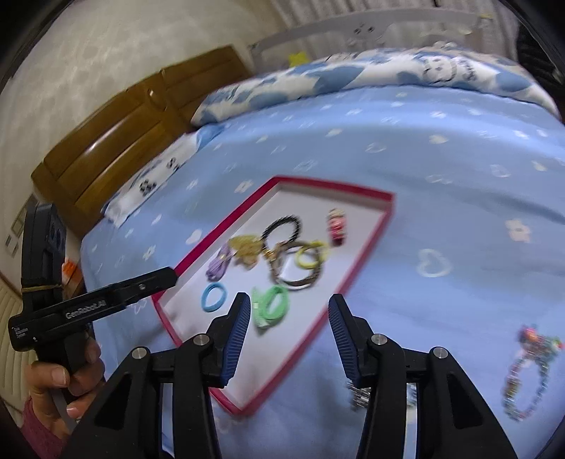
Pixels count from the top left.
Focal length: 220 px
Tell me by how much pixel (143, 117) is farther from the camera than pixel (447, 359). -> 86.8 cm
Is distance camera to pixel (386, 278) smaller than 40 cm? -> yes
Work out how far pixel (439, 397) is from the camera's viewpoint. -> 4.1 cm
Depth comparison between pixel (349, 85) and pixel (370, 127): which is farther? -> pixel (349, 85)
